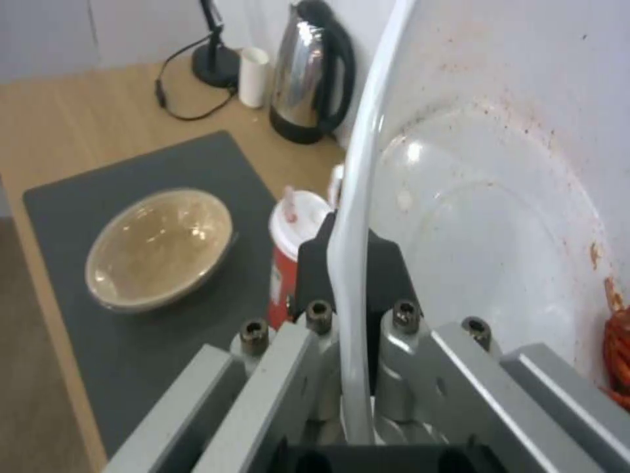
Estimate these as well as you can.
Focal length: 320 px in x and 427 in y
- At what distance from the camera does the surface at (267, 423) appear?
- around 6.2 centimetres
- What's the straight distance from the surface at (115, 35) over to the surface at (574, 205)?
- around 136.1 centimetres
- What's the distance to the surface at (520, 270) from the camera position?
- around 18.0 centimetres
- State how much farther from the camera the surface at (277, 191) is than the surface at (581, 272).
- around 53.8 centimetres
